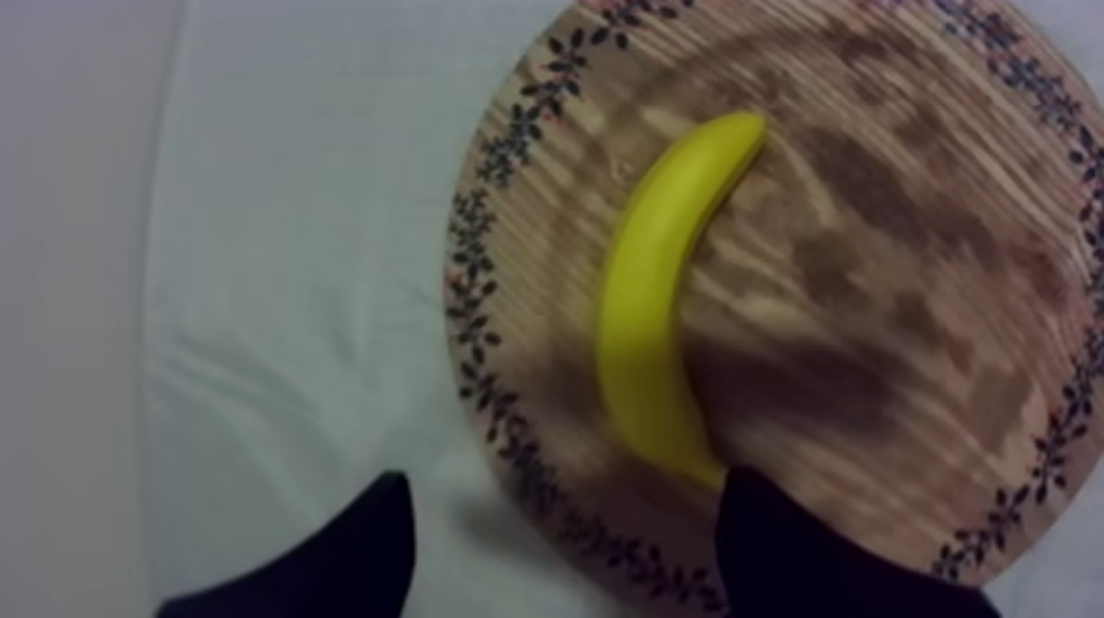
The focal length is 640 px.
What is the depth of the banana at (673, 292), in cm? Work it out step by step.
Physical span ≈ 15.0 cm
Edge pixels: (653, 463), (692, 130)
Apparent span = sqrt((692 - 653)^2 + (463 - 130)^2) = 335 px
Distance = focal length * physical span / apparent span = 640 * 15.0 / 335 = 28.7 cm
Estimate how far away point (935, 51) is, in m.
0.221
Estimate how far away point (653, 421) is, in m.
0.277
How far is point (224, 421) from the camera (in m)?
0.438
